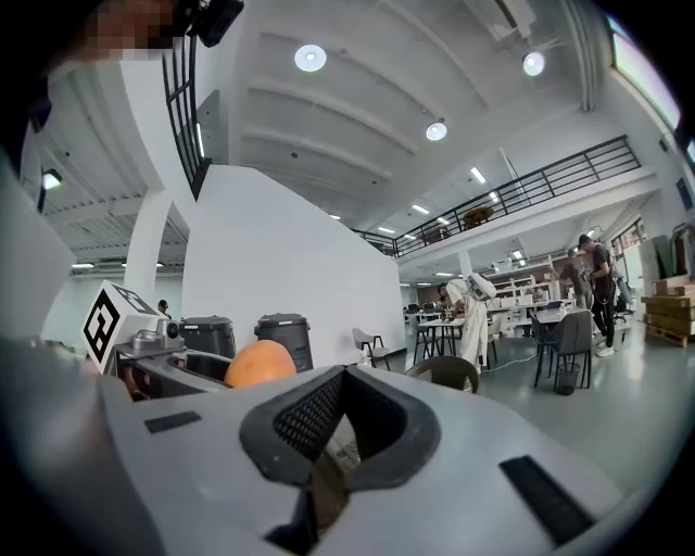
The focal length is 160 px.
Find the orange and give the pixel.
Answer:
[262,364]

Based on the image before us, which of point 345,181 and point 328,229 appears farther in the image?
point 345,181

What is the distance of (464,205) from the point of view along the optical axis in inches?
147.07

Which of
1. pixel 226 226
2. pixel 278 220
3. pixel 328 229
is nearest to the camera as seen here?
pixel 226 226

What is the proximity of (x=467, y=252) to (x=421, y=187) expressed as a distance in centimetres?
278.4

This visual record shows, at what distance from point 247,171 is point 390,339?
13.300 feet

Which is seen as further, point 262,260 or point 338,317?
point 338,317

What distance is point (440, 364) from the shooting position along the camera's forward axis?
41.13 inches

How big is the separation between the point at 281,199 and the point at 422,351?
13.009 ft

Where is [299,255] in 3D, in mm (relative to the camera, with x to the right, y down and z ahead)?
(-753, -424, 2462)

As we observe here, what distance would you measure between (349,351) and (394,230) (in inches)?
297.14

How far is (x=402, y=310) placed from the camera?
346.9cm

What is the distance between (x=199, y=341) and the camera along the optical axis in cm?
110.1

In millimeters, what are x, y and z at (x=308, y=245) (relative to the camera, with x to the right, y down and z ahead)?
(-628, -599, 2569)

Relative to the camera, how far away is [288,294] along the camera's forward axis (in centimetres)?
228.3

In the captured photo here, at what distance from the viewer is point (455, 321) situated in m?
2.173

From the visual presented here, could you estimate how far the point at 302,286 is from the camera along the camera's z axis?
2.414 metres

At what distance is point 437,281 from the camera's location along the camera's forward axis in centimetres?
796.5
